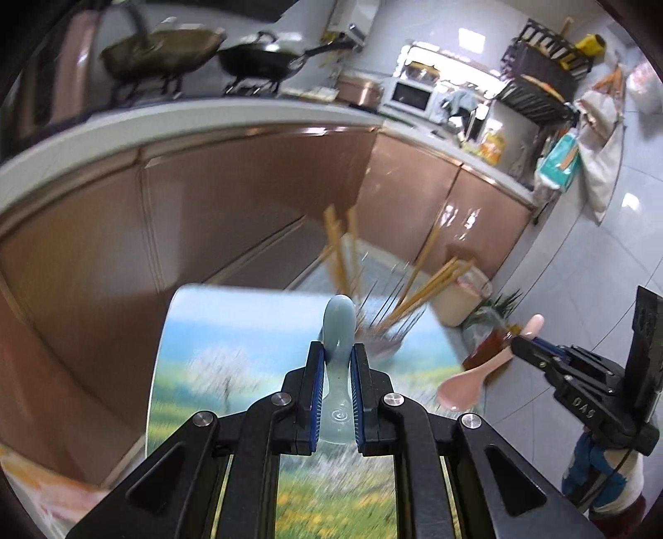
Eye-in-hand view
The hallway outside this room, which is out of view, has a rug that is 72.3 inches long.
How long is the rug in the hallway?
72.3 inches
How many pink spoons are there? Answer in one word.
One
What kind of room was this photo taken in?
It was taken in a kitchen.
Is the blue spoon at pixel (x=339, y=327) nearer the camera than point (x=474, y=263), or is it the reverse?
The blue spoon at pixel (x=339, y=327) is nearer.
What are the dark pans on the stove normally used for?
Cooking or frying food
